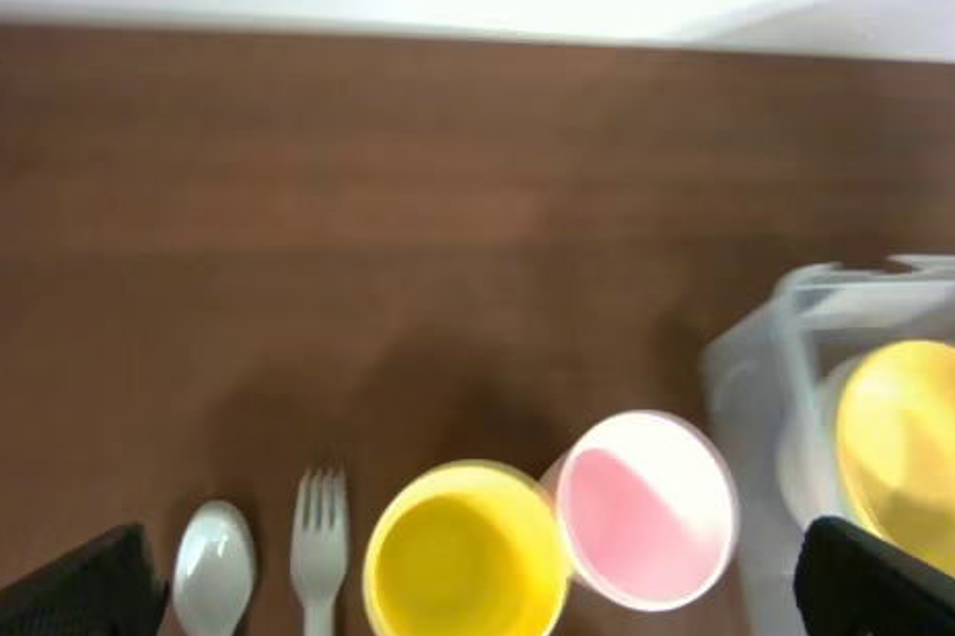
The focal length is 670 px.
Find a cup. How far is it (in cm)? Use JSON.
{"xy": [641, 486], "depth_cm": 30.8}
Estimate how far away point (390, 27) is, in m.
0.426
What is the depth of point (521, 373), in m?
0.368
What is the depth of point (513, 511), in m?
0.278
